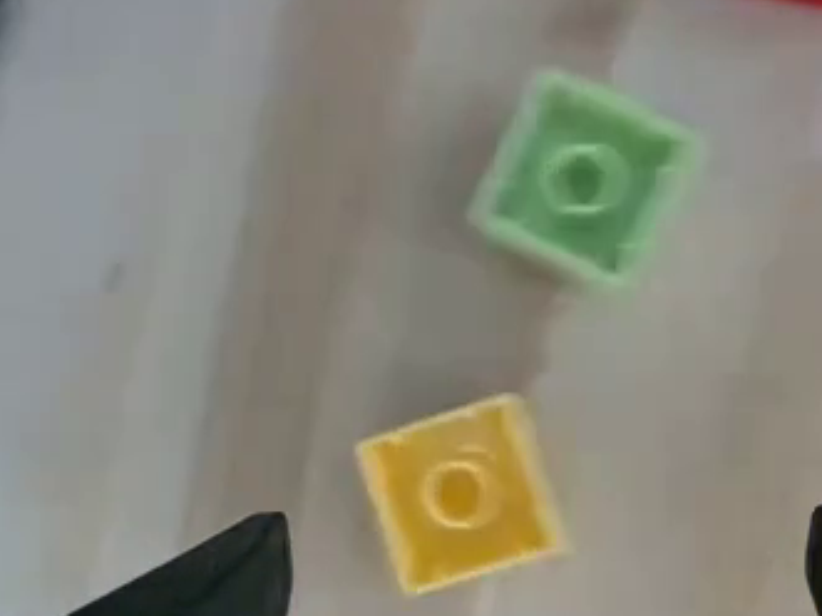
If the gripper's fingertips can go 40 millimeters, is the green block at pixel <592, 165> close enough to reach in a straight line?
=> No.
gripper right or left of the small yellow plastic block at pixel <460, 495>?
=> Right.
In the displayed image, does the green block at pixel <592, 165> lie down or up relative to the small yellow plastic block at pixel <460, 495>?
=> Up.
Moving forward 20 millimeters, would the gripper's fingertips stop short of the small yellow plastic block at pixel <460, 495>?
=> Yes.
